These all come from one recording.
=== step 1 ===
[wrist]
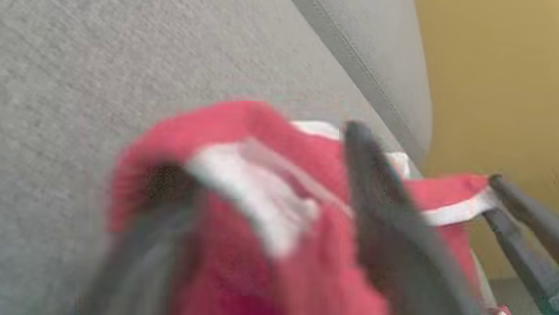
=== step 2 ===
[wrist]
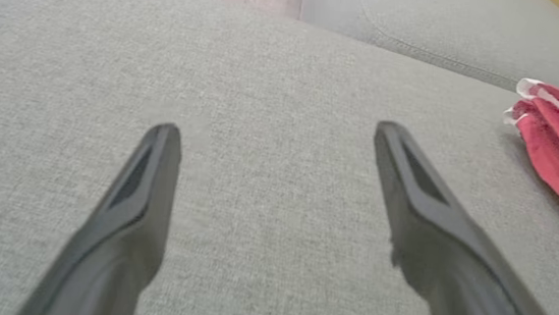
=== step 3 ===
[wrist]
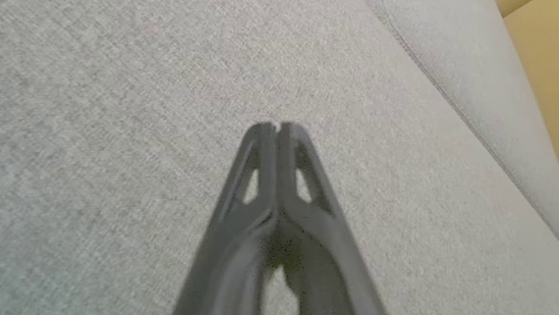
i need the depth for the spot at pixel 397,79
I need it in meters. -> 0.355 metres
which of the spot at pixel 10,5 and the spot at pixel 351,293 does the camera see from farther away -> The spot at pixel 10,5
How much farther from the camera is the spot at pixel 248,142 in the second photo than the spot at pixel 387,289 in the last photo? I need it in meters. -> 0.046 metres
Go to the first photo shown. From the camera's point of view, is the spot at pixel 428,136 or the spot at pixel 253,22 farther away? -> The spot at pixel 428,136
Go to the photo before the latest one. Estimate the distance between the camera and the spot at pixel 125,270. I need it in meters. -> 0.076 metres
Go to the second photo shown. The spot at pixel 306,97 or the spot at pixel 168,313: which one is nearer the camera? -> The spot at pixel 168,313
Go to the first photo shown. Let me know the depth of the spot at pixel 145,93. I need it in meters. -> 0.159 metres
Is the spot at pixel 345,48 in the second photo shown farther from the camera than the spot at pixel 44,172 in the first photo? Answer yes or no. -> Yes
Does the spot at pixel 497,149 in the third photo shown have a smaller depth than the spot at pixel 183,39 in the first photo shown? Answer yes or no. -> No
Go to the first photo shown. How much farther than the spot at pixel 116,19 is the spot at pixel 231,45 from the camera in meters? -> 0.065 metres
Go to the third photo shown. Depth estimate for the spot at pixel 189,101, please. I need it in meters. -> 0.183 metres
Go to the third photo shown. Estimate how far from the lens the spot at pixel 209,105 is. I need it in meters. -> 0.190 metres
